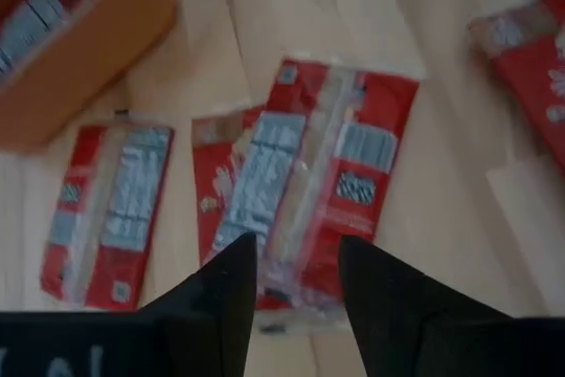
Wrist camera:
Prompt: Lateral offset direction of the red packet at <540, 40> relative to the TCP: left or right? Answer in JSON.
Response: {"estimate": "right"}

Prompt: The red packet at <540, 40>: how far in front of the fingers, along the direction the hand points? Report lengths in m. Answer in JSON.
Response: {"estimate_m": 0.123}

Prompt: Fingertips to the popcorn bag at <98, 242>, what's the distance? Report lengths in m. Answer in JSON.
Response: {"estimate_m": 0.234}

